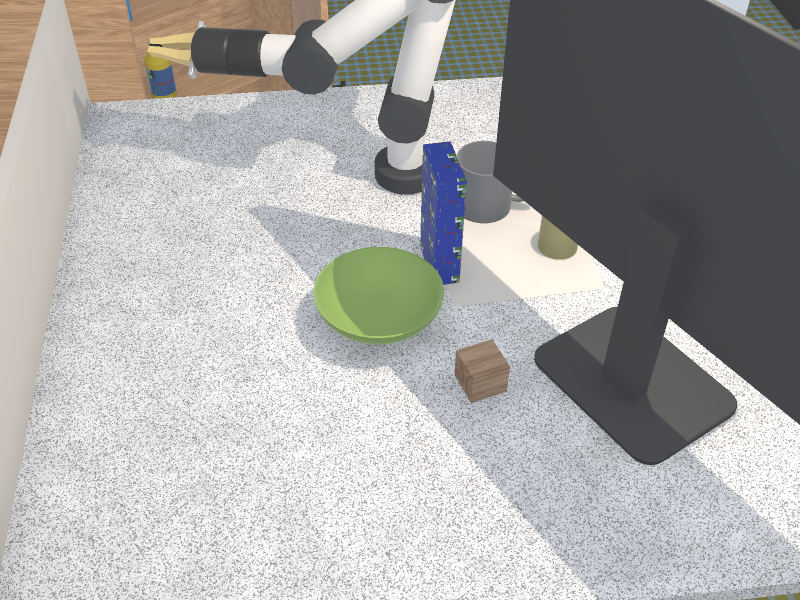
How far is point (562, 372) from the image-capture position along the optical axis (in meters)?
1.201

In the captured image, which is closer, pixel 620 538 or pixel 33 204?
pixel 620 538

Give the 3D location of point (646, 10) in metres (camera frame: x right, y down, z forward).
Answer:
(0.242, -0.284, 0.925)

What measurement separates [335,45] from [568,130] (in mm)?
386

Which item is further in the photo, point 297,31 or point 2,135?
point 2,135

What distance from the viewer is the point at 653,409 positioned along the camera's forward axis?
1159 millimetres

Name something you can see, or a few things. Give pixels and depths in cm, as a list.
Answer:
- mug (481, 188): 137.7 cm
- cube (481, 370): 114.9 cm

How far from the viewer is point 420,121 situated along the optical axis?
4.516 feet

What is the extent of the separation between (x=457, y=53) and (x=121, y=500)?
263.6 cm

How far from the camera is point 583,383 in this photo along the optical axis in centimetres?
118.8

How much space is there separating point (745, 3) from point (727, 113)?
2.324 meters

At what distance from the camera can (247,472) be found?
1.101 m

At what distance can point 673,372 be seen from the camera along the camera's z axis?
1.202 m

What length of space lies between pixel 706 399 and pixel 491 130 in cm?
63.3

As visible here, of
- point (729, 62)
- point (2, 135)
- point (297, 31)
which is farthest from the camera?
point (2, 135)

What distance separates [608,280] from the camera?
1337 millimetres

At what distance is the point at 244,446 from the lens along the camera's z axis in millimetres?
1128

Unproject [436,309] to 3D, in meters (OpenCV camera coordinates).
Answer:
(0.048, 0.013, 1.248)
